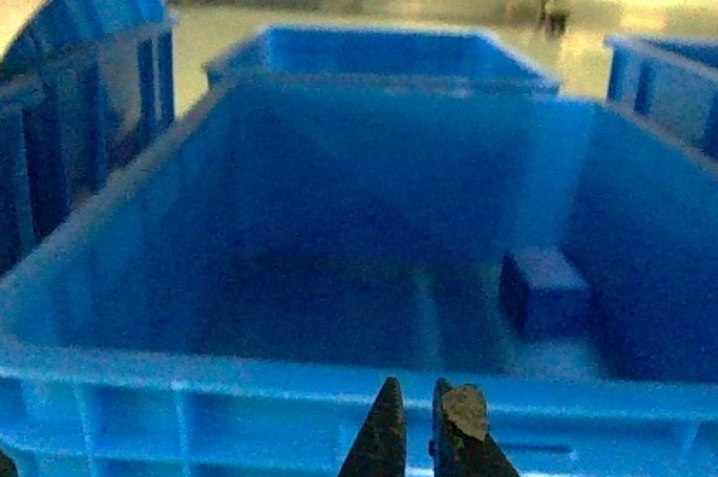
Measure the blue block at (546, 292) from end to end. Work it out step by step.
Real span ≈ 6.9 cm
Edge pixels: (500, 292), (589, 292)
Span in pixels = 589 − 500 = 89 px
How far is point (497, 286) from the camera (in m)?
0.579
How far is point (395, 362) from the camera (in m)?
0.484
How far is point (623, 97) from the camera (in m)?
0.916
